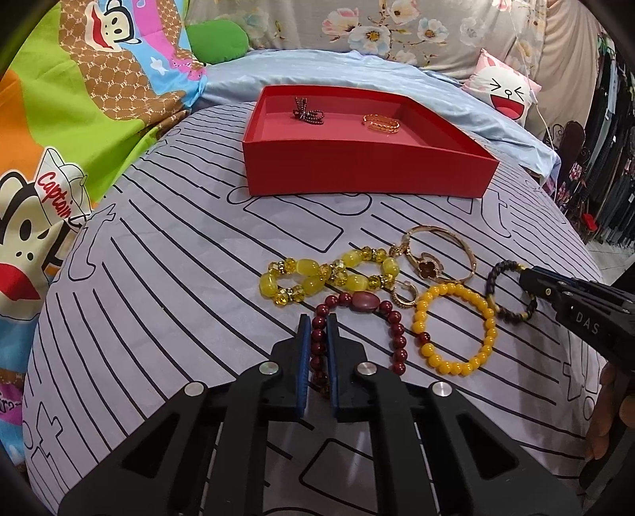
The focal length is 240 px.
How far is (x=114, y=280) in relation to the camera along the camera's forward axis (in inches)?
5.14

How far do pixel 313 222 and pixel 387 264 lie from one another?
0.062 m

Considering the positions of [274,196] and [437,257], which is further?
[274,196]

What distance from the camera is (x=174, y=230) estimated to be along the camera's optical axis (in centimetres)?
16.5

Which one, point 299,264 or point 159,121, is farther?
point 159,121

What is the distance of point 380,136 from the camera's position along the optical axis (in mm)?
297

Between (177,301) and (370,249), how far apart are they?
0.128 m

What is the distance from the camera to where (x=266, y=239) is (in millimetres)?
165

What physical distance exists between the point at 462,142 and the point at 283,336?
0.284 meters

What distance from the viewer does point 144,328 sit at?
4.53 inches

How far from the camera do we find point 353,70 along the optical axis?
0.588m

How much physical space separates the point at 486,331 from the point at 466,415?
0.350ft

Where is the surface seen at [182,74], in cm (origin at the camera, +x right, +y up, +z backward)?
(-32.9, 44.6, -39.9)

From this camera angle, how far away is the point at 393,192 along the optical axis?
0.675ft

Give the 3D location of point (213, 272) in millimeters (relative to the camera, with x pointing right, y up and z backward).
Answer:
(-66, -10, -145)

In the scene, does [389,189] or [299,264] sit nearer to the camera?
[299,264]

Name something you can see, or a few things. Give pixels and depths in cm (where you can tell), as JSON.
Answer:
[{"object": "gold bangle", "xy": [441, 254]}, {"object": "yellow bead bracelet", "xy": [457, 326]}, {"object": "small gold hoop", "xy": [405, 296]}, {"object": "gold ring-like band", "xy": [381, 122]}, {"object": "red tray", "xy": [357, 167], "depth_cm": 18.0}, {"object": "dark red bracelet", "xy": [359, 302]}]

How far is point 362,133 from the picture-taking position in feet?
0.976
